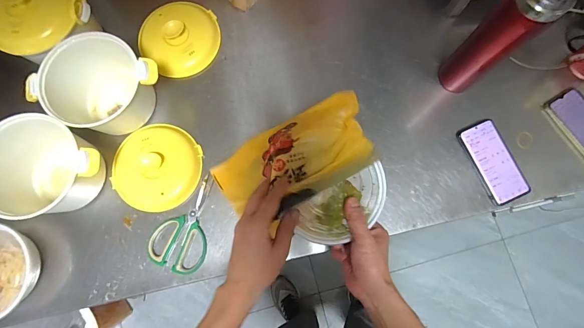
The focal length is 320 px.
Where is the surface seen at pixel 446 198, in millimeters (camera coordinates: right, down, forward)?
(302, 68, 622)

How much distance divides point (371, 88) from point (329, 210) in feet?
1.102

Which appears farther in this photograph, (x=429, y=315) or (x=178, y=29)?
(x=429, y=315)

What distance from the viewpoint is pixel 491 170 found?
2.038 ft

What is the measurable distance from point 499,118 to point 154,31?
2.786 feet

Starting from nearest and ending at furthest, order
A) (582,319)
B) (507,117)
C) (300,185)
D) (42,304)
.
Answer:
(300,185)
(42,304)
(507,117)
(582,319)

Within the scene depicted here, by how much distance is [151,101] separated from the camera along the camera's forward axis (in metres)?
0.618

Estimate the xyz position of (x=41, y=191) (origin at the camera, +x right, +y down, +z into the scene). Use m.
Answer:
(-0.493, 0.055, 0.626)

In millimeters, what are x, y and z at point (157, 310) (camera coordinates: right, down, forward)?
(-553, 602, 1310)

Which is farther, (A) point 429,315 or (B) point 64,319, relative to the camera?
(A) point 429,315

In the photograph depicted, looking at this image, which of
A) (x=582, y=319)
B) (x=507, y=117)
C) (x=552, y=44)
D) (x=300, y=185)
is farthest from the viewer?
(x=582, y=319)

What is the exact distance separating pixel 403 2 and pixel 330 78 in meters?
0.318

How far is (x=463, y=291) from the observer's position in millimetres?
1317

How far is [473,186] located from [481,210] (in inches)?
1.85

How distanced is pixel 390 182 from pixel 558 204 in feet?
3.814

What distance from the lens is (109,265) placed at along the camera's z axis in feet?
1.986

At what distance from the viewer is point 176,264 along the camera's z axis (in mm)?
595

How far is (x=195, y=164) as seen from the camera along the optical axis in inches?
24.73

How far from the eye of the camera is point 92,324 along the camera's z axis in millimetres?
1065

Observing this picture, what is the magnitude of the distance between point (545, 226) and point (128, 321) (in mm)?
1789

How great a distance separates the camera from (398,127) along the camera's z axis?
643 mm

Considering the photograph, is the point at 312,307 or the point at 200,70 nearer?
the point at 200,70

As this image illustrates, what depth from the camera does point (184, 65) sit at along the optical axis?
2.182 feet
